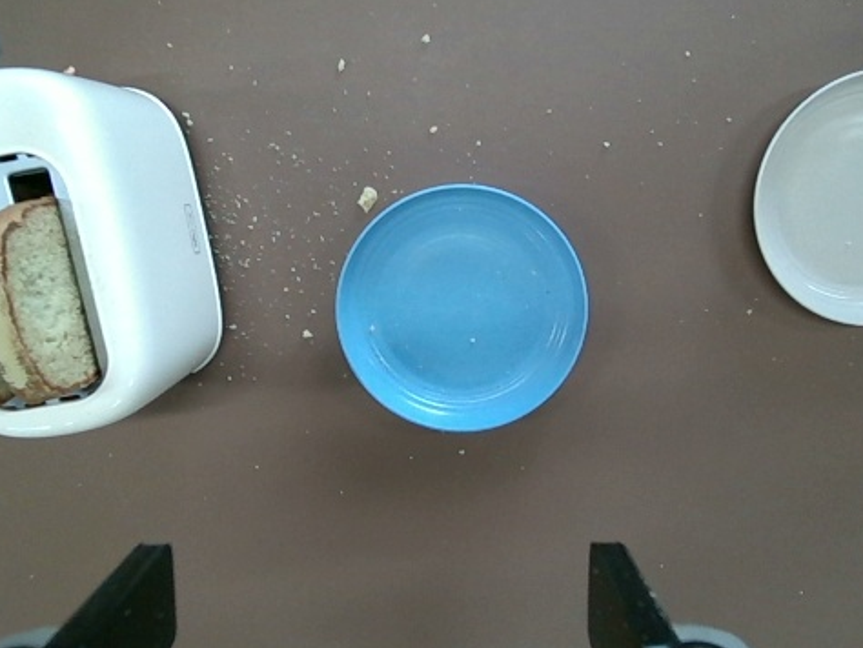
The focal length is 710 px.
- the blue plate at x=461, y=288 position wrt fingertips: 3.6 cm to the right, 2.9 cm up, 41.3 cm forward
- left or right from the fingertips to the slice at x=24, y=284: left
- viewer distance to the slice at x=24, y=284: 36.7 cm
- the slice at x=24, y=284 vertical alignment error from the tool axis, hand camera: 4.8 cm up
